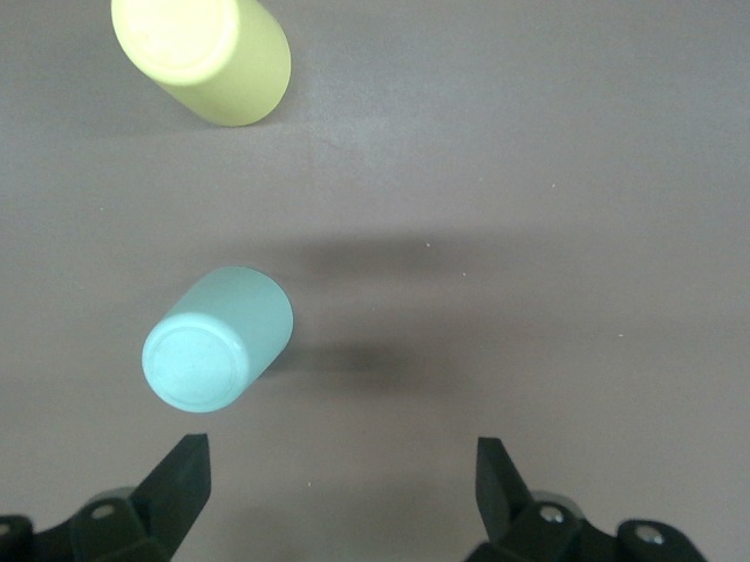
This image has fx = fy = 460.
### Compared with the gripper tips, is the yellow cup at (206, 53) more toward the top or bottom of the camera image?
The yellow cup at (206, 53) is closer to the top edge than the gripper tips.

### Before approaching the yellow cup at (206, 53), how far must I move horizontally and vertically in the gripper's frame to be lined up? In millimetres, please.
The gripper should go 65 millimetres left and 157 millimetres up.

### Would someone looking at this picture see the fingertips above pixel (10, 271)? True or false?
False.

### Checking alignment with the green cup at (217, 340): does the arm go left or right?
Looks like left.

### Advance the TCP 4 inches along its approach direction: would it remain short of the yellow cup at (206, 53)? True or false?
false

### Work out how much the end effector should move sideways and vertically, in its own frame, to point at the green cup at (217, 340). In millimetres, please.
To line the gripper up with the green cup at (217, 340) in its own frame, it should move 70 millimetres left and 23 millimetres up.

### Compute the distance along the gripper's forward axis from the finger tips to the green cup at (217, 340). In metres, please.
Approx. 0.070 metres.

